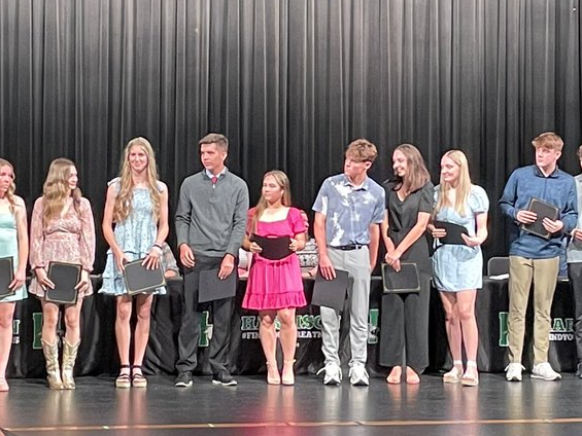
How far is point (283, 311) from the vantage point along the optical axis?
9272mm

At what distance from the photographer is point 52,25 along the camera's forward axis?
1170cm

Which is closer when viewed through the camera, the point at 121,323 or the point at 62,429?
the point at 62,429

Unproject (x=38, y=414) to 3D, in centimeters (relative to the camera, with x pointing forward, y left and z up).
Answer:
(762, 135, -105)

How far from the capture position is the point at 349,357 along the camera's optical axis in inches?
409

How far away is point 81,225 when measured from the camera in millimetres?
9125

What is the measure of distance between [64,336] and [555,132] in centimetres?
548

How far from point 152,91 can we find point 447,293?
3.64 metres

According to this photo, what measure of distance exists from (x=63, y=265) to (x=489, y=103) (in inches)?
200

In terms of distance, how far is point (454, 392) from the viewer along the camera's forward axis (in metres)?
9.00

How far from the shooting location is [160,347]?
10.1 meters

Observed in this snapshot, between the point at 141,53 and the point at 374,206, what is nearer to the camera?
the point at 374,206

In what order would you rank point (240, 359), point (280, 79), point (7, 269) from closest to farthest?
point (7, 269)
point (240, 359)
point (280, 79)

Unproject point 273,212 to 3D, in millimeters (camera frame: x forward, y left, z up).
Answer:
(9343, 115, 37)

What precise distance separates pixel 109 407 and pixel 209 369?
2.11 metres

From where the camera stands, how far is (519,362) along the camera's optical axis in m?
9.85

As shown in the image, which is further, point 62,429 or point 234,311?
point 234,311

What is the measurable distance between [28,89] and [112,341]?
2.69m

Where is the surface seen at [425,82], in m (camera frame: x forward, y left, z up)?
(12.54, -1.19, 1.19)

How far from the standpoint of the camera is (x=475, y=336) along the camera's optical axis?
31.3ft

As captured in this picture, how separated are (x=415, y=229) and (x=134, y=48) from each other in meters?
3.58

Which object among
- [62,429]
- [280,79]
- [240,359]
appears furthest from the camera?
[280,79]

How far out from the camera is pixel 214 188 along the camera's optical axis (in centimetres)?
930
